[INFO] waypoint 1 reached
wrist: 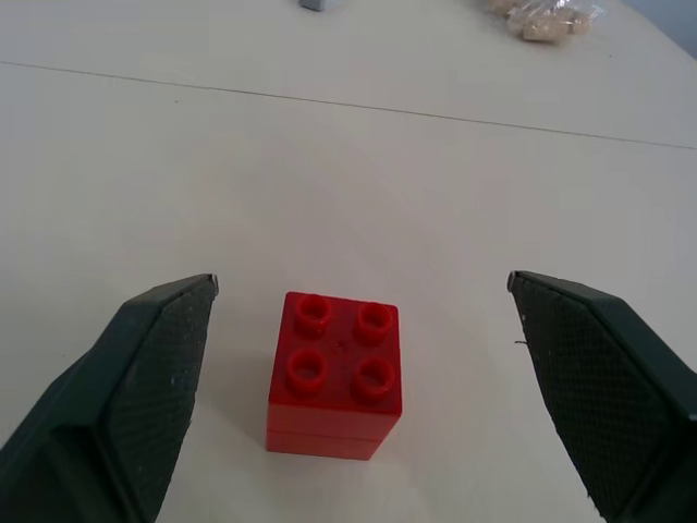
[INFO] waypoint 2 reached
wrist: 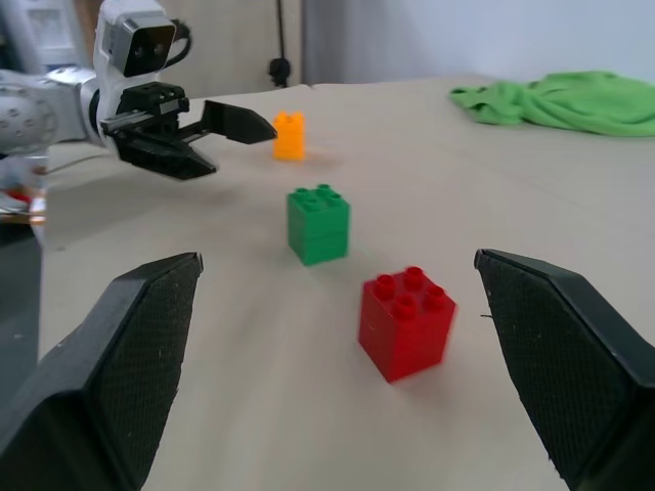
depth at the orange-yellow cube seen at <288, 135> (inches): 16
